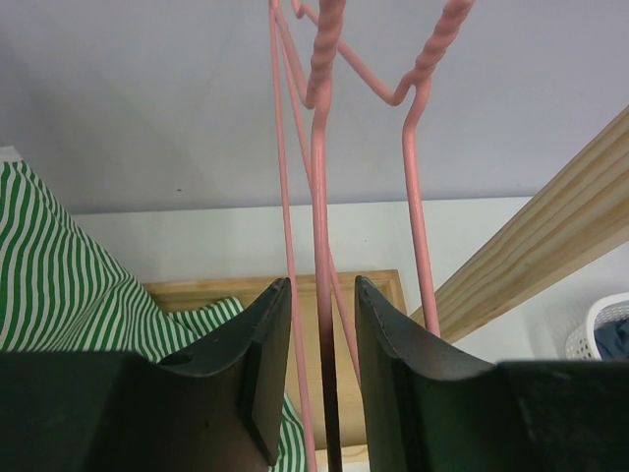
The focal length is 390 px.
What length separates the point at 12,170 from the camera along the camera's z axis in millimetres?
319

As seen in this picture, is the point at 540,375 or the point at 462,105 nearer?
the point at 540,375

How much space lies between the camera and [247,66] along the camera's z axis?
16.65 inches

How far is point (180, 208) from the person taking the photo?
2.109ft

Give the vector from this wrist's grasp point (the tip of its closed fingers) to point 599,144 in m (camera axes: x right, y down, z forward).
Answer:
(0.136, -0.065, 0.037)

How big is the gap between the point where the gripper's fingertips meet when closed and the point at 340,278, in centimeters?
42.3

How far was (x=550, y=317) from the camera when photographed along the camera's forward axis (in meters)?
0.608

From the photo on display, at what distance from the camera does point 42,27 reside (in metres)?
0.362

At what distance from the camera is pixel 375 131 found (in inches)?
21.17

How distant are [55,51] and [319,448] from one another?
1.722ft

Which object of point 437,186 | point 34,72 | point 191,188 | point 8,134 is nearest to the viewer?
point 34,72

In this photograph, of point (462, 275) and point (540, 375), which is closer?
point (540, 375)

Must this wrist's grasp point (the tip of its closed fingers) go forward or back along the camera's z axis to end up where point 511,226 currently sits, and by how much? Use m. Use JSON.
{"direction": "forward", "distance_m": 0.109}

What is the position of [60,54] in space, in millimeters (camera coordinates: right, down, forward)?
(-265, -186, 387)

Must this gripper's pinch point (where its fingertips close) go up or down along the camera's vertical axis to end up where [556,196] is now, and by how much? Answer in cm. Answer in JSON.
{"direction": "up", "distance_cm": 4.2}

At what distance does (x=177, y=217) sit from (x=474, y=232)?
0.506 meters

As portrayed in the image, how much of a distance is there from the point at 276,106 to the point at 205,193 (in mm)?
216

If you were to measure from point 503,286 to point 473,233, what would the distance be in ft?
1.409

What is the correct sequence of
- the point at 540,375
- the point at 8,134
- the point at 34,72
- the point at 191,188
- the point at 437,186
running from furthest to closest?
1. the point at 437,186
2. the point at 191,188
3. the point at 8,134
4. the point at 34,72
5. the point at 540,375

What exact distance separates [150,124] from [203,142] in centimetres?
6.9

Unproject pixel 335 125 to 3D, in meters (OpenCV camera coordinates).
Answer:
(0.022, -0.150, 0.518)

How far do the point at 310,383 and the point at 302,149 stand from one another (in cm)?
32.1

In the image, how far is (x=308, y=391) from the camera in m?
0.509

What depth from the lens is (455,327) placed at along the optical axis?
0.334 metres

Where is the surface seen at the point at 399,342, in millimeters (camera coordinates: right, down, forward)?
(17, 23, 84)

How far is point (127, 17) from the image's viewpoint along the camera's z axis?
36.2cm
